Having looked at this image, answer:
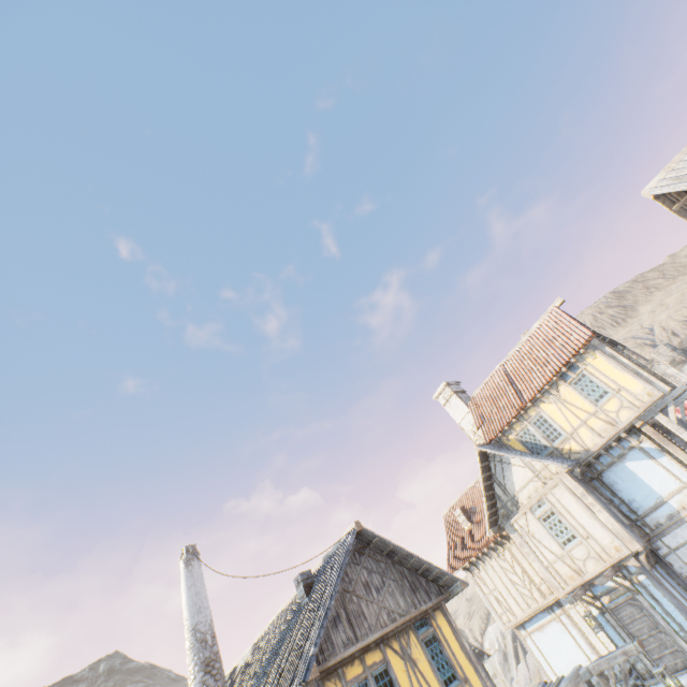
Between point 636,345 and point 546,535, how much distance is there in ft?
270

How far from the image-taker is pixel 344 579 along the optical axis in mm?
10961

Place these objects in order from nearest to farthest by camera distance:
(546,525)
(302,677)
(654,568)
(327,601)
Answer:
(302,677) < (327,601) < (654,568) < (546,525)

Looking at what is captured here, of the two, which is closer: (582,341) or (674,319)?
(582,341)

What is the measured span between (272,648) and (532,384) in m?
14.8

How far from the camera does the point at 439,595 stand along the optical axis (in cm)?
1218

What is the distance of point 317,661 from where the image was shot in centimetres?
886

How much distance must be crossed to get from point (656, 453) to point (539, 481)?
4201 millimetres

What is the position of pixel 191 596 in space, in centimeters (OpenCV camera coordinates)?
(-576, 959, 1303)

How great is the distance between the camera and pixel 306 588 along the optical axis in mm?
12039

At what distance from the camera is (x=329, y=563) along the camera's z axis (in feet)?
40.2

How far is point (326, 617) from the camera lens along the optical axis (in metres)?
9.18

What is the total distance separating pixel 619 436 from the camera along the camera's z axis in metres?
13.5

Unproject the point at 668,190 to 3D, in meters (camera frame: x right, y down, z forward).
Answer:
(8.00, -3.77, 8.46)

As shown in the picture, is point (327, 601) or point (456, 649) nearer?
point (327, 601)

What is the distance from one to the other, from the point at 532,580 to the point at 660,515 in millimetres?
6253

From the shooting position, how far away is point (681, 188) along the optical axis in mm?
8133

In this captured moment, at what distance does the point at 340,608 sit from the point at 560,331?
14438mm

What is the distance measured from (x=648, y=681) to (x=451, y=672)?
7228mm

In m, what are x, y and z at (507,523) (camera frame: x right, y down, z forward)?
(7.40, 8.13, 15.53)

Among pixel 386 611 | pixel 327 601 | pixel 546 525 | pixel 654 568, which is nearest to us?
pixel 327 601

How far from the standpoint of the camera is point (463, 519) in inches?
760

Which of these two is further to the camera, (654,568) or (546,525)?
(546,525)
